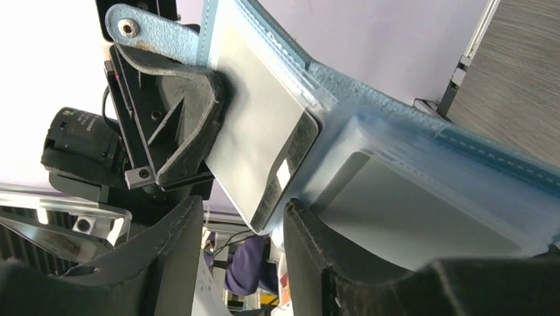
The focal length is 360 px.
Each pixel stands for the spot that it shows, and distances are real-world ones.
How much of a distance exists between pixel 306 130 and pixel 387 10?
0.51 m

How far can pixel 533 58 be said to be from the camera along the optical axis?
0.41 m

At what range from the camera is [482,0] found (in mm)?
561

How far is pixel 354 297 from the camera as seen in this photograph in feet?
0.17

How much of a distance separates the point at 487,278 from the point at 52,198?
0.78 meters

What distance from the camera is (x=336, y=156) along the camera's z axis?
11.7cm

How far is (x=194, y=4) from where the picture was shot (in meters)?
0.53

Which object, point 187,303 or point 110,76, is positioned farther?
point 110,76

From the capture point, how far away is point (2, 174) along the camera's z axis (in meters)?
0.64

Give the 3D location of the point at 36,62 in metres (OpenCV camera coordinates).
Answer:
(-0.389, -0.153, 0.541)

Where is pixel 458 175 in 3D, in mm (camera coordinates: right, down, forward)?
(50, 5, 105)

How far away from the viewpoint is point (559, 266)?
37mm

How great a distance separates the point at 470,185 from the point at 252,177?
0.08 metres

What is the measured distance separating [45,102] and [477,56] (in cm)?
66.2

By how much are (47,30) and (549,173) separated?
62.9 cm

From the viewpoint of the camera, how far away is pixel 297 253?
106 mm

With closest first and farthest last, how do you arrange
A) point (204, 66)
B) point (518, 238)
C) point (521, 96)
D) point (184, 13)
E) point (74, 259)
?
point (518, 238)
point (204, 66)
point (521, 96)
point (184, 13)
point (74, 259)

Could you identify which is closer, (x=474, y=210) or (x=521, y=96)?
(x=474, y=210)

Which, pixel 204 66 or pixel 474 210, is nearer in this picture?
pixel 474 210

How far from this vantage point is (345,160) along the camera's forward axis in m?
0.12

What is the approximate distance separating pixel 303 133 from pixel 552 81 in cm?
38.0

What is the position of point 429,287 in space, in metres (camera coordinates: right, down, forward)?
(0.015, 0.014, 0.039)

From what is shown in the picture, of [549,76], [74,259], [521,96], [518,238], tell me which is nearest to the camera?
[518,238]
